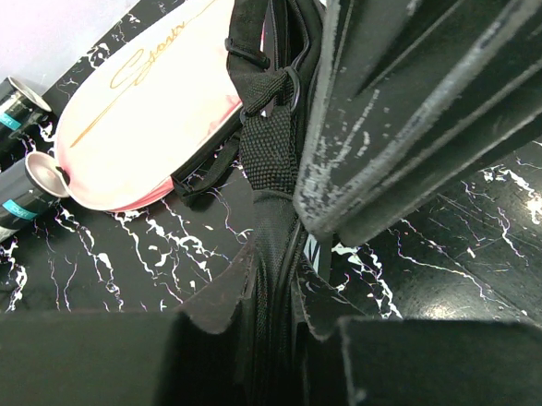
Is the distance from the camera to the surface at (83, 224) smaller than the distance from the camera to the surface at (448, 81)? nope
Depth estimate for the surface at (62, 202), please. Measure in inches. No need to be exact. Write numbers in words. eighteen inches
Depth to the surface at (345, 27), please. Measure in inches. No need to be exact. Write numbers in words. four inches
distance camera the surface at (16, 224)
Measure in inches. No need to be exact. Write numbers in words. seventeen inches
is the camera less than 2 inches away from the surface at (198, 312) nope
